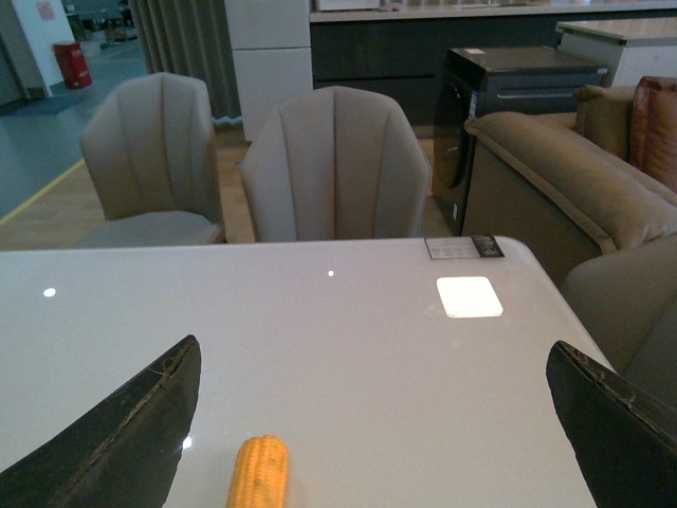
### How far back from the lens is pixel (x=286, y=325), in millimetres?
Roughly 638 mm from the viewpoint.

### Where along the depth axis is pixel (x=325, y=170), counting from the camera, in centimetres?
I'd say 103.2 cm.

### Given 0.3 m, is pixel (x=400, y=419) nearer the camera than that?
No.

